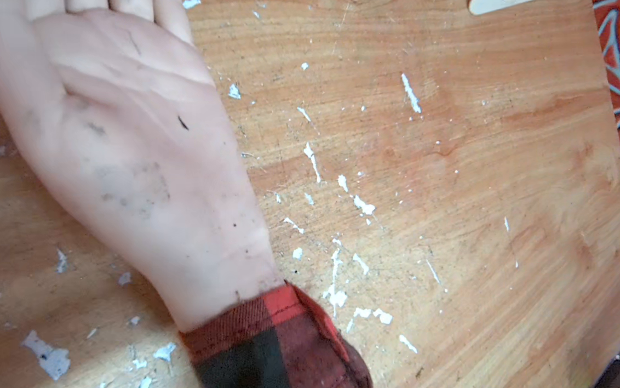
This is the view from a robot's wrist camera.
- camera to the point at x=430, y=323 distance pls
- I'd say 257 millimetres.
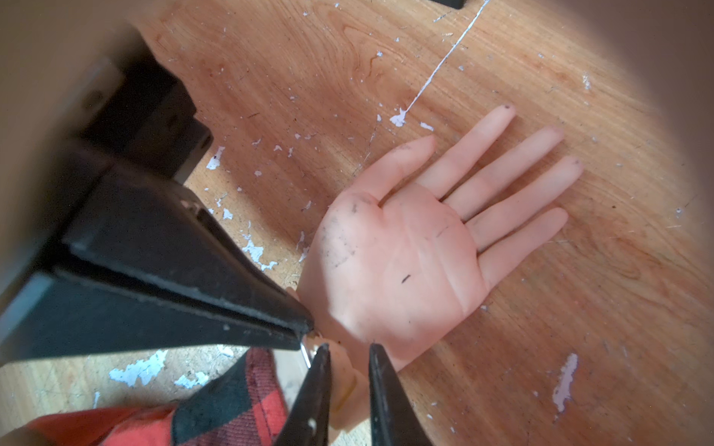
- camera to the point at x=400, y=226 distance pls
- I'd say 132 millimetres.
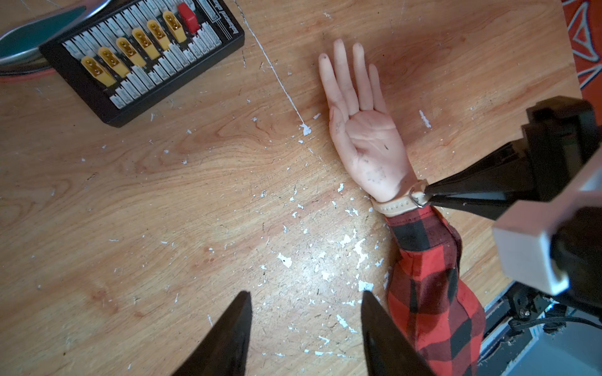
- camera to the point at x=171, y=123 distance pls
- I'd say 201 millimetres.
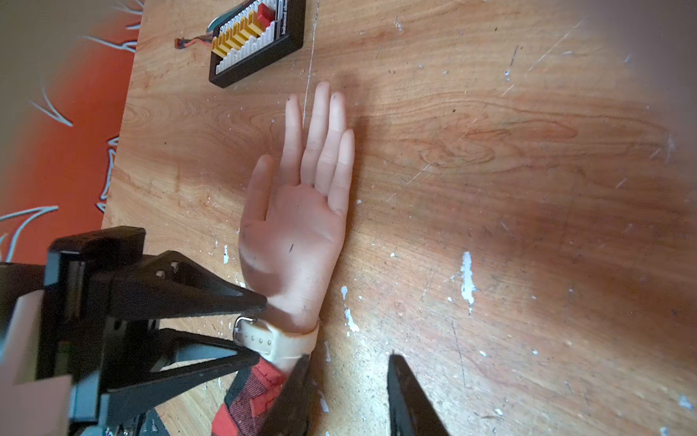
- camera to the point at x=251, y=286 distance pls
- I'd say 200 millimetres.
